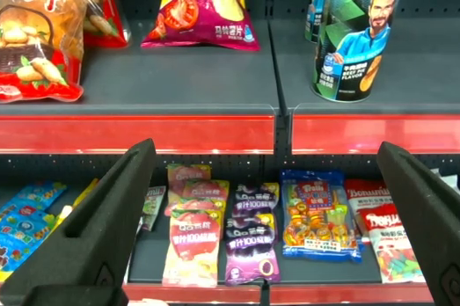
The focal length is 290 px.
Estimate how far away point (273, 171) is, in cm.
75.4
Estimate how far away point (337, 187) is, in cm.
70.9
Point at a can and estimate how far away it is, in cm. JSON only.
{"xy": [355, 29], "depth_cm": 26.0}
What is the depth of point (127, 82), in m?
0.343
